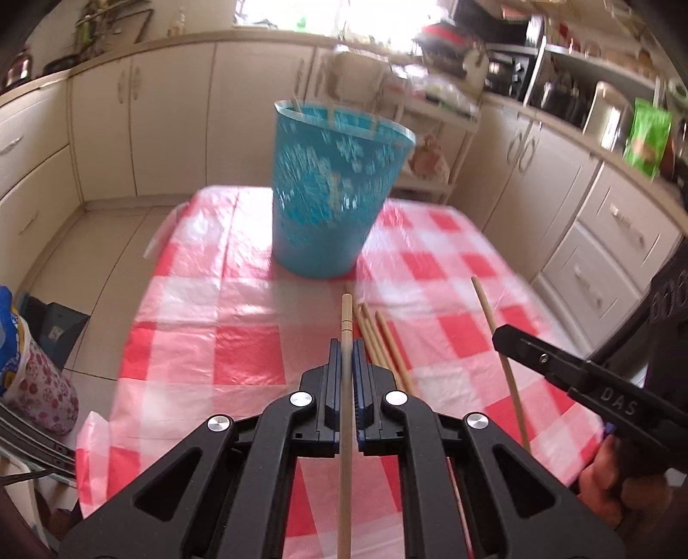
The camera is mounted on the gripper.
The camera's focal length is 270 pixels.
distance between the blue perforated basket @ 331,189 and the tabletop @ 241,357:
0.149 meters
Euclidean point 464,387–point 512,301:
0.187 meters
the blue perforated basket @ 331,189 depth estimate:
0.198 meters
camera range to the tabletop @ 241,357:
0.189 meters
point 252,250 / point 200,215 distance:
0.101 meters
